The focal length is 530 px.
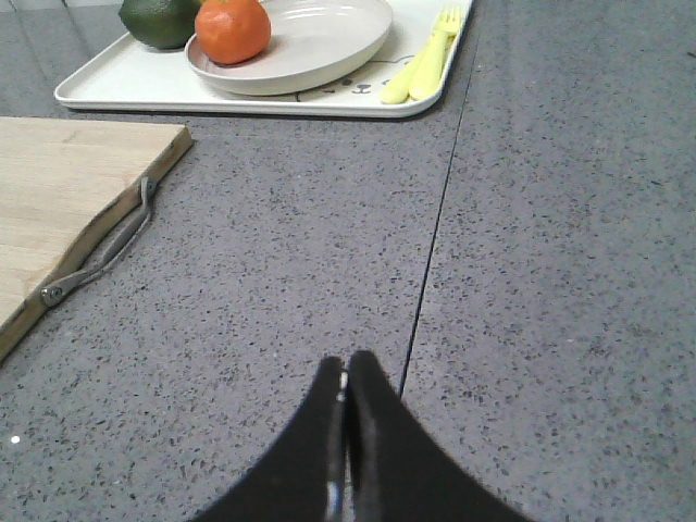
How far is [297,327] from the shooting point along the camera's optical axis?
0.286 metres

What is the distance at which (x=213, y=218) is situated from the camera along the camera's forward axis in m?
0.366

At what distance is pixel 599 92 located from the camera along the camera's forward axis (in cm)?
41.3

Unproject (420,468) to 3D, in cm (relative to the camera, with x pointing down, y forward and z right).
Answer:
(2.9, 7.2, 1.0)

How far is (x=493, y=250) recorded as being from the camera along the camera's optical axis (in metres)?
0.308

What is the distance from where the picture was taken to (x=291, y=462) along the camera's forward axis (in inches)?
2.91

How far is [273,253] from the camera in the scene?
0.332m

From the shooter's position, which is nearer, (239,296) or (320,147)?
(239,296)

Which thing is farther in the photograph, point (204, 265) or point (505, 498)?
point (204, 265)

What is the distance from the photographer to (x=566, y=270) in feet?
0.951

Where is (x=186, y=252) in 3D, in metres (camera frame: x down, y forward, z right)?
(0.003, 0.344, -0.101)

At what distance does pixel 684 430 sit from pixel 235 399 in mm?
195

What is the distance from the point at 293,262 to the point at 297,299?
1.20 inches

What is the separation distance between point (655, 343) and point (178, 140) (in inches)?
13.79

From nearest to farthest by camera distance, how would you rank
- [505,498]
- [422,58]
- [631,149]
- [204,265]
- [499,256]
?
[505,498] < [499,256] < [204,265] < [631,149] < [422,58]

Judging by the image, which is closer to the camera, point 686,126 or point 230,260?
point 230,260

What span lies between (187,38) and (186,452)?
47.0 cm

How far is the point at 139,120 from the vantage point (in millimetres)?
487

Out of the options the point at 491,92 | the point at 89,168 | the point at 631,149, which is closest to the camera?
the point at 631,149

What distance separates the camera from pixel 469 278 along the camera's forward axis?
0.967ft

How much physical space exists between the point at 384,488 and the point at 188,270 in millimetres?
284

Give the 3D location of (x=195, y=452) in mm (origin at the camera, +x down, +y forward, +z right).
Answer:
(92, 243, -67)

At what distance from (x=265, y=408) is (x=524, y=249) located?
0.166m
